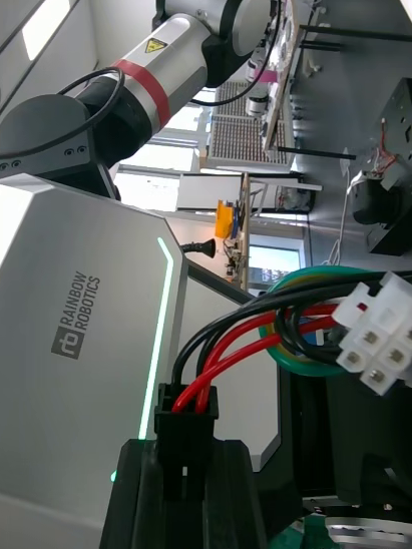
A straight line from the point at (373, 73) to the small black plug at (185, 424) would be 285 centimetres long.
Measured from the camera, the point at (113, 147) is 44 centimetres away.
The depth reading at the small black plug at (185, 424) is 9 centimetres.
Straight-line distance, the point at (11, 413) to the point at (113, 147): 32 centimetres.
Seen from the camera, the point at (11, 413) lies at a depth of 20 centimetres.
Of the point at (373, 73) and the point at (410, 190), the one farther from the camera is the point at (373, 73).
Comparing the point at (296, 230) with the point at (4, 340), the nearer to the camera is the point at (4, 340).
